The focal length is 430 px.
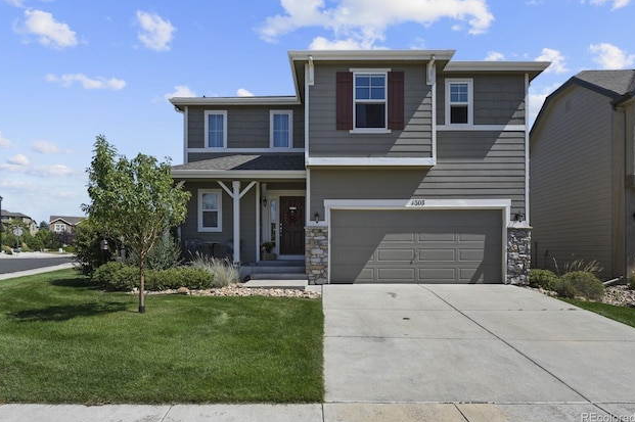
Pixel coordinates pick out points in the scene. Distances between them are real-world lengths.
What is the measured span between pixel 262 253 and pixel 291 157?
3261 millimetres

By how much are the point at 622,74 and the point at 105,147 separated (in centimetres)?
1642

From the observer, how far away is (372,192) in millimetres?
11895

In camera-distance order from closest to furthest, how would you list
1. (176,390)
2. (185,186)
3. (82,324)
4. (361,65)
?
(176,390), (82,324), (361,65), (185,186)

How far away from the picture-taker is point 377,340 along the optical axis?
6683 millimetres

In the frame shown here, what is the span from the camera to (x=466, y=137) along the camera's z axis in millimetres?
12042

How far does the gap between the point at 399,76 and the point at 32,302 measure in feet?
33.0

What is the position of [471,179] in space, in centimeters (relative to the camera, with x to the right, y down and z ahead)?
(428, -88, 1200)

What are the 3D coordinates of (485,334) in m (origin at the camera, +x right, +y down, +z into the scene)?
(2.74, 2.02, 7.09)

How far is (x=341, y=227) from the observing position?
472 inches

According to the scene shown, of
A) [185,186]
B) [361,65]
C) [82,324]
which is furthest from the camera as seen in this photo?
[185,186]

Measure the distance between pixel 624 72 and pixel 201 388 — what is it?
1728 cm

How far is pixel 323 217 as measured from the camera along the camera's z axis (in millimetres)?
11883

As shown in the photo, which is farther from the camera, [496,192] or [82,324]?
[496,192]

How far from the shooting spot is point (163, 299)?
30.3 feet

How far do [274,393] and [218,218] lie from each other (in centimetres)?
967

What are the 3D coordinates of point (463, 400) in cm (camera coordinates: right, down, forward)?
(155, 200, 459)

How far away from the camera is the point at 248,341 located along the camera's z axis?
20.5ft

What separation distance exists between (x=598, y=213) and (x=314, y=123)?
958 centimetres

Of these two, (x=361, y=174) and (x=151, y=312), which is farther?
(x=361, y=174)

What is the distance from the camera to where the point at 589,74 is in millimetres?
15375

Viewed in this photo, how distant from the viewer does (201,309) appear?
8.30m
